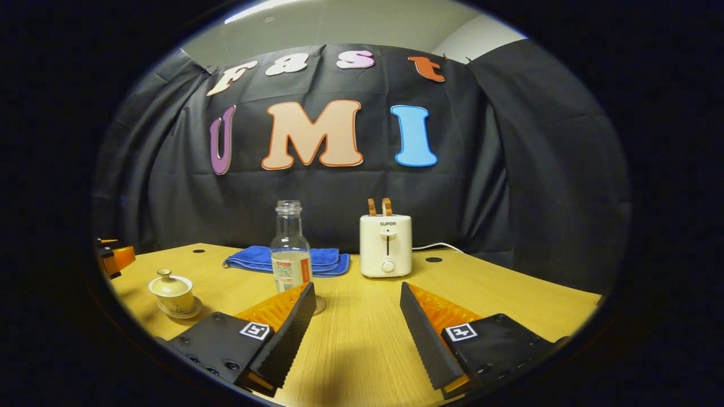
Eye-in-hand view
- Of the two, the spot at pixel <283, 230> and the spot at pixel <292, 105>, which is closest to the camera?
- The spot at pixel <283, 230>.
- I need to know if the spot at pixel <305, 105> is closer than 300 mm to the camera. True or false?
- False.
- Judging from the image, how far is the spot at pixel <308, 311> from the spot at pixel <283, 230>? Use mm.
- Approx. 150 mm.
- Tell me how far into the scene the spot at pixel <308, 311> sits, measured from the camera. Use mm.
- Approx. 112 mm.
